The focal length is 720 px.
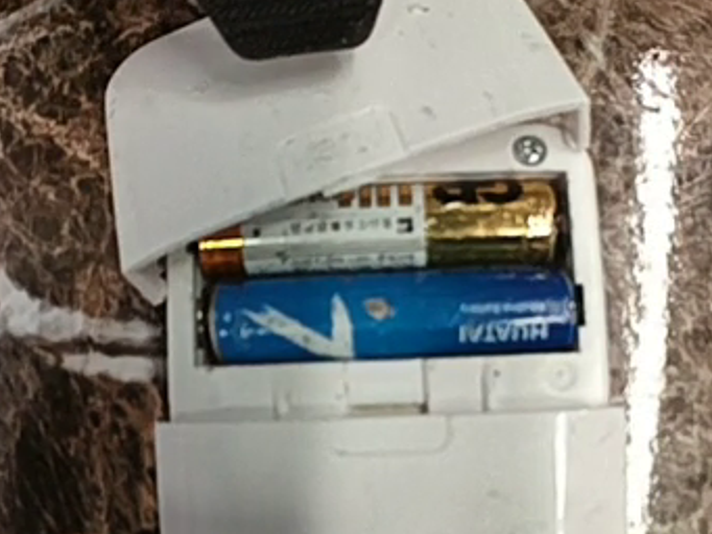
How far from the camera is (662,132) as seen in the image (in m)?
0.094

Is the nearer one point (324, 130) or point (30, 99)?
point (324, 130)

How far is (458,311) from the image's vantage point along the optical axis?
7.9 cm

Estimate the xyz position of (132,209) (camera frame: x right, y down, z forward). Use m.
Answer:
(-0.027, -0.007, 0.083)

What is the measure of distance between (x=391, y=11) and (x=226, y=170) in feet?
0.095

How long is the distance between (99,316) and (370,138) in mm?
48

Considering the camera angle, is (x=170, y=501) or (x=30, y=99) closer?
(x=170, y=501)

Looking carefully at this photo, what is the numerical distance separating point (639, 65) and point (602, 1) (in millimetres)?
11

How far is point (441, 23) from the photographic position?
8.6cm

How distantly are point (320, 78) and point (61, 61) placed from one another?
48 millimetres

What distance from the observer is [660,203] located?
0.093m

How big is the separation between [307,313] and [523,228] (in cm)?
2.6

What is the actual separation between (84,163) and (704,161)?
0.090 meters

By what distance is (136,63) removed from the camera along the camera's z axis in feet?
0.301

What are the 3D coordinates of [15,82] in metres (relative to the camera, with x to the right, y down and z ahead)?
(-0.055, -0.031, 0.105)

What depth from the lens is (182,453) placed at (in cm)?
7.7

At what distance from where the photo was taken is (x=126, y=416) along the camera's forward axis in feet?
0.319

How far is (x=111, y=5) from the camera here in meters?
0.104

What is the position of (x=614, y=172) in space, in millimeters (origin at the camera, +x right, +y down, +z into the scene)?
(35, -14, 94)

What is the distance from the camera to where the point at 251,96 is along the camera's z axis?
0.085 m

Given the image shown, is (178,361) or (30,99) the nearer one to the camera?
(178,361)
